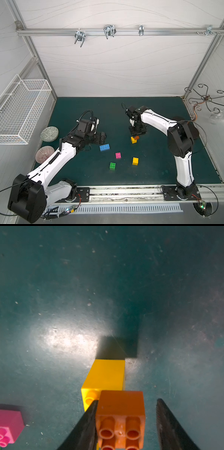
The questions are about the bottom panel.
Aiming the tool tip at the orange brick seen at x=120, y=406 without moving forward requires 2 mm to the left and 19 mm up.
